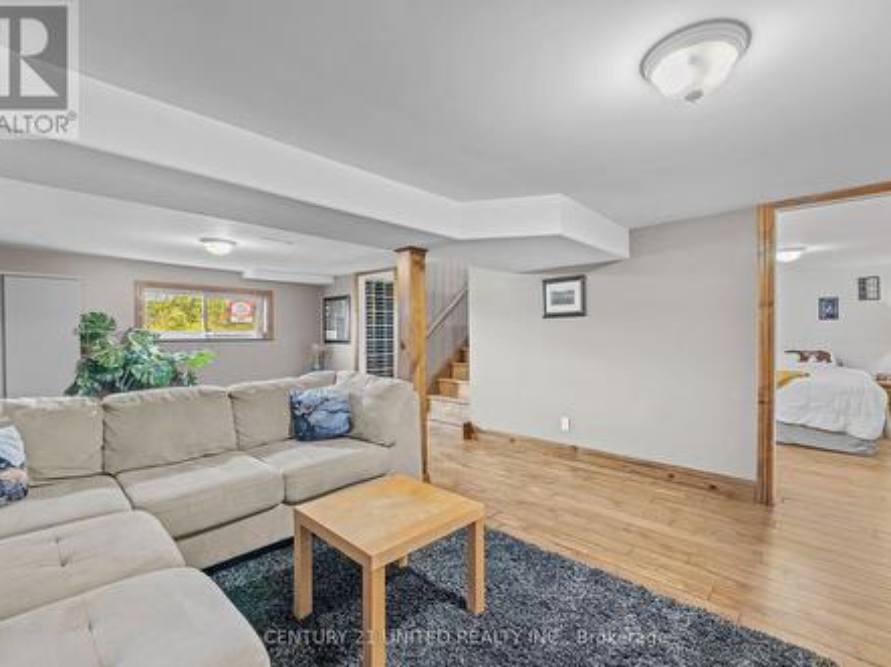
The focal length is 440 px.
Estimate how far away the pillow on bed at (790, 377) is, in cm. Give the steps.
Edges: (776, 386), (806, 372)
Real size ~ 37.3 cm
Apparent size = sqrt((806 - 776)**2 + (386 - 372)**2) = 33 px
Depth = focal length * real size / apparent size = 440 * 37.3 / 33 = 497.3 cm
